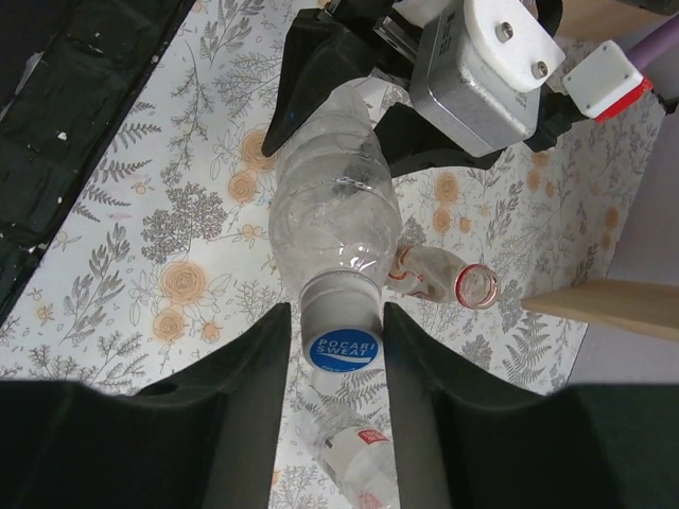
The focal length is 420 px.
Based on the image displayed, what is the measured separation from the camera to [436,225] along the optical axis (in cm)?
51.6

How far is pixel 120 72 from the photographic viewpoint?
35.3cm

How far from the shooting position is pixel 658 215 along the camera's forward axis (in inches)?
26.70

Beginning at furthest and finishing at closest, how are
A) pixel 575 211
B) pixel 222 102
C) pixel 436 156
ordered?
pixel 575 211
pixel 222 102
pixel 436 156

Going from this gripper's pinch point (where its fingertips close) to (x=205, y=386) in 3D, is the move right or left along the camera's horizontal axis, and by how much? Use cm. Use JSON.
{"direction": "left", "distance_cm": 2.3}

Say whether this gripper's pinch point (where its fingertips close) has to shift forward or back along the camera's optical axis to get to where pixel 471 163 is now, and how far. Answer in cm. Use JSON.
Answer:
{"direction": "forward", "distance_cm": 6.9}

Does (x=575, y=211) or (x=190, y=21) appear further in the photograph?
(x=575, y=211)

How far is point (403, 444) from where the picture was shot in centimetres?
9.7

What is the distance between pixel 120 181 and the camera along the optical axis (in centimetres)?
35.7

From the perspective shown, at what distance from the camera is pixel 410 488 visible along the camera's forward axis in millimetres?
90

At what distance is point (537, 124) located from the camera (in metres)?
0.149

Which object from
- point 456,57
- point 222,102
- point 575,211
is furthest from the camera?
point 575,211

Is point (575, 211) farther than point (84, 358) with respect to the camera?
Yes

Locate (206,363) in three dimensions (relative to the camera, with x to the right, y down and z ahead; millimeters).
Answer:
(-29, 23, 91)

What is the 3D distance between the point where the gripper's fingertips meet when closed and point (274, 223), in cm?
6.0

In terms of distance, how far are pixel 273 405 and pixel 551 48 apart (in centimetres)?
14.8

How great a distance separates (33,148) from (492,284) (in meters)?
0.401

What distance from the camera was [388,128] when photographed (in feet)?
0.890

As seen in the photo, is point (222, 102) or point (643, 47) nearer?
point (643, 47)

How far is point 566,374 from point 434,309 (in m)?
0.299

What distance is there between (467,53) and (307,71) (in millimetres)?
94

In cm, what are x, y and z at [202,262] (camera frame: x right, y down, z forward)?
(-13.0, 0.3, 39.3)

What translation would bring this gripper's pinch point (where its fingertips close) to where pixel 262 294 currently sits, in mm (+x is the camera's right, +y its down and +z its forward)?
(-77, 16, 273)

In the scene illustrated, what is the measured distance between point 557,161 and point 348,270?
572mm

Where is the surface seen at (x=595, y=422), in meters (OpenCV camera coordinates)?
(0.020, 0.013, 0.033)

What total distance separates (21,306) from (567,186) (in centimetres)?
68.3

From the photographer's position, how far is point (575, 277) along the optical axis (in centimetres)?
64.9
